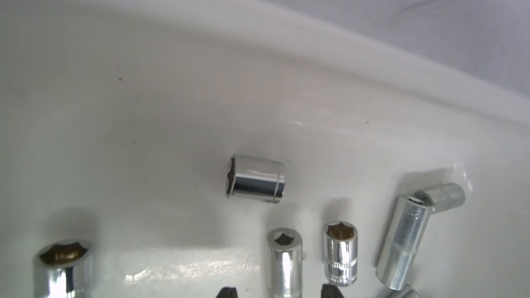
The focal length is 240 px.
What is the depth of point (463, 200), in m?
0.135
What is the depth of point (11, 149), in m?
0.076
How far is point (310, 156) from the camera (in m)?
0.108
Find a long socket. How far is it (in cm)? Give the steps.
Location: (285, 270)
Edges: (269, 284), (302, 283)
Apparent size = √((302 - 269)² + (284 - 283)²) = 33 px
True size ≈ 1.6 cm
Depth = focal length · true size / apparent size = 240 · 1.6 / 33 = 11.6 cm
